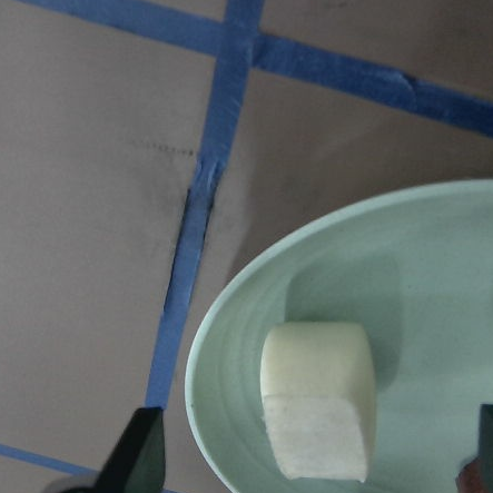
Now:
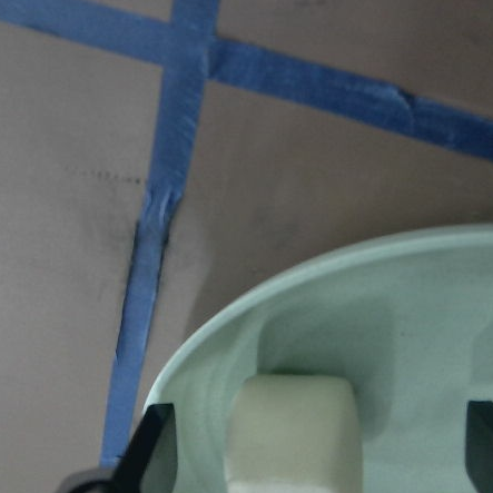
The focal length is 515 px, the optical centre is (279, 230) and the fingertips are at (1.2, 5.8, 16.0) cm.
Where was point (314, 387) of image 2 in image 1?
[335, 327]
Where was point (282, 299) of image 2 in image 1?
[308, 254]
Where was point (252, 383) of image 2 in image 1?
[282, 325]
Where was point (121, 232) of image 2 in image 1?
[175, 197]
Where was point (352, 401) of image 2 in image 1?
[367, 343]
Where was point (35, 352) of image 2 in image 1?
[94, 308]
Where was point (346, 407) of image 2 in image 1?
[362, 343]
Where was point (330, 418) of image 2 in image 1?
[349, 349]
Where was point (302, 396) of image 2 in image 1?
[325, 333]
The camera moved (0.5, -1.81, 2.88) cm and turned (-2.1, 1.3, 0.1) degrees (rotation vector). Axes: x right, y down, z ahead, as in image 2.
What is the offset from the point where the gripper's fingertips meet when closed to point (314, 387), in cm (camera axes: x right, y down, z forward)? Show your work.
Same point in image 1: (335, 327)
Lens distortion: small
Without the rotation = (335, 327) rotated by (2.1, -1.3, -0.1) degrees = (323, 307)
Parallax in y = 307 − 387 = -80 px
Pixels from centre = 307 − 230 = 77 px
Depth = (focal length × move down − pixels from centre × move ahead) ÷ parallax = (515 × (-1.81) − 77 × 2.88) ÷ (-80) = (-932.15 − 221.76) ÷ (-80) = -1153.91 ÷ (-80) = 14.4 cm
Right of the camera = (x − centre x) × depth ÷ focal length = (314 − 279) × 14.4 ÷ 515 = 1.0 cm
Down from the camera = (y − centre y) × depth ÷ focal length = (387 − 230) × 14.4 ÷ 515 = 4.4 cm
From the fingertips = (right, down, depth) − fingertips = (1.0, 4.4, 14.4) − (1.2, 5.8, 16.0) = (-0.2, -1.4, -1.6) cm
If I closed now, would that point be between the fingertips? maybe
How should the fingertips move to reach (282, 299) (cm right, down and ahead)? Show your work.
Same point in image 1: (308, 254)
Lens distortion: small
Without the rotation = (308, 254) rotated by (2.1, -1.3, -0.1) degrees = (296, 235)
Parallax in y = 235 − 299 = -64 px
Pixels from centre = 235 − 230 = 5 px
Depth = (focal length × move down − pixels from centre × move ahead) ÷ parallax = (515 × (-1.81) − 5 × 2.88) ÷ (-64) = (-932.15 − 14.4) ÷ (-64) = -946.55 ÷ (-64) = 14.8 cm
Right of the camera = (x − centre x) × depth ÷ focal length = (282 − 279) × 14.8 ÷ 515 = 0.1 cm
Down from the camera = (y − centre y) × depth ÷ focal length = (299 − 230) × 14.8 ÷ 515 = 2.0 cm
From the fingertips = (right, down, depth) − fingertips = (0.1, 2.0, 14.8) − (1.2, 5.8, 16.0) = (-1.1, -3.8, -1.2) cm
If I closed now, would that point be between the fingertips? no
